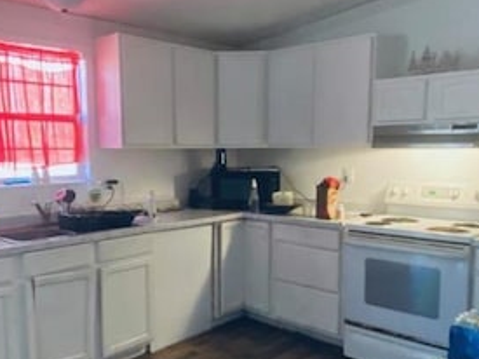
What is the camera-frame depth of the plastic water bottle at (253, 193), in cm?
411.7
